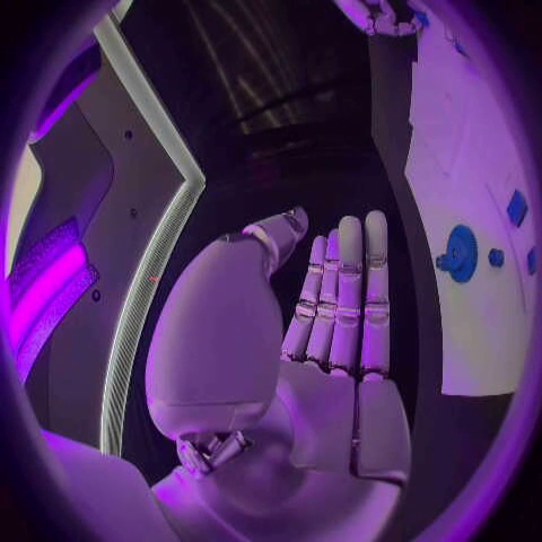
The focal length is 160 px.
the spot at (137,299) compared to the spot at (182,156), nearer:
the spot at (137,299)
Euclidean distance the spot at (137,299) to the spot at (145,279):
0.18 meters
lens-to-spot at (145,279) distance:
1.17 meters
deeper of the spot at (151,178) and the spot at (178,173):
the spot at (178,173)
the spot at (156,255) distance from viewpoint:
1.27 meters
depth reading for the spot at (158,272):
1.30 meters
